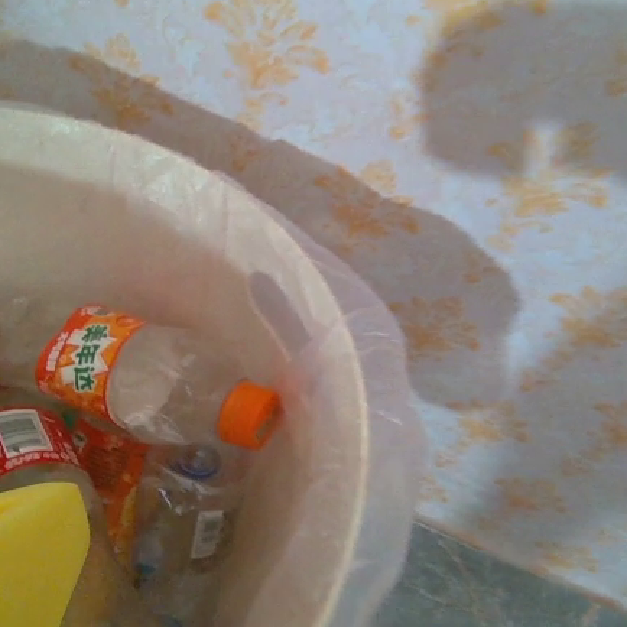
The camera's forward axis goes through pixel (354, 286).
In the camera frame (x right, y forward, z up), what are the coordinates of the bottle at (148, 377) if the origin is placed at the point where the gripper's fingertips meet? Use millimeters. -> (-100, 177, -9)
